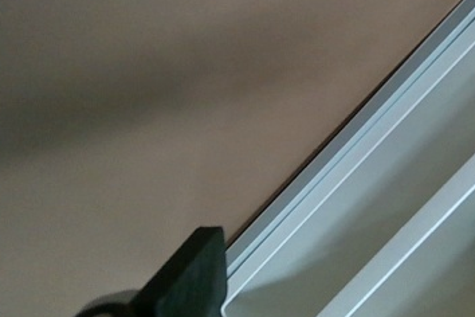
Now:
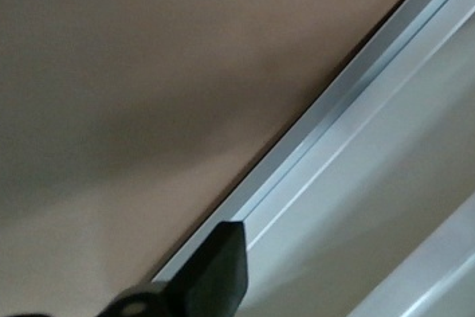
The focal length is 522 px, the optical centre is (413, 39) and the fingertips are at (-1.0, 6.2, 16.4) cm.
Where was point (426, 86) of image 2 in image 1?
[420, 118]
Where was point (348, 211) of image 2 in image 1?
[357, 213]
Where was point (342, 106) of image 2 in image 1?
[351, 143]
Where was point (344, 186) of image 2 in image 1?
[356, 193]
